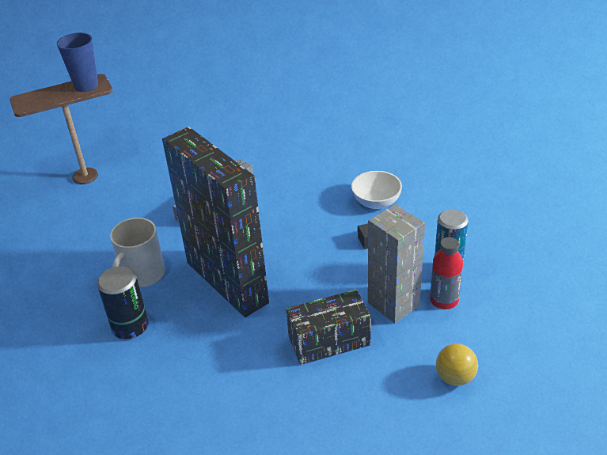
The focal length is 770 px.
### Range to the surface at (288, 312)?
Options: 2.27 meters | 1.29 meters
1.29 meters

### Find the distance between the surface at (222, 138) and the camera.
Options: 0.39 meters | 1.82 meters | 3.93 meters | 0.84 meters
1.82 meters

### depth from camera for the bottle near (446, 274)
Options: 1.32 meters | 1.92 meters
1.32 meters

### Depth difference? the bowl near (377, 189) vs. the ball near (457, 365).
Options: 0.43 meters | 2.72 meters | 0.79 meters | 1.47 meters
0.43 meters

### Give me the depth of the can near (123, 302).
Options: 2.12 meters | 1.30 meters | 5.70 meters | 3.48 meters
1.30 meters

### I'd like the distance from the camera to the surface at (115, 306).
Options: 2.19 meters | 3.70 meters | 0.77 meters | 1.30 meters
1.30 meters

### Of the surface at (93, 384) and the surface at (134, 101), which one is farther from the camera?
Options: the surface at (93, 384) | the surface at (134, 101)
the surface at (134, 101)

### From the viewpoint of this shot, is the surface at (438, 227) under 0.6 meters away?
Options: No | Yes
No

